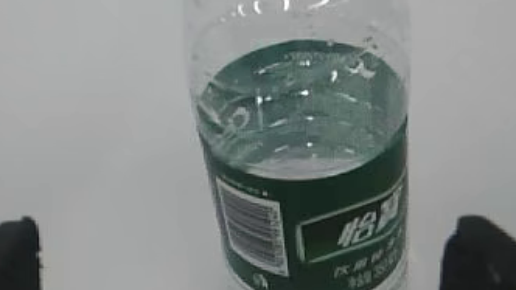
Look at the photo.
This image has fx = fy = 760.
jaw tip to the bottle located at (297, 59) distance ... 0.069 m
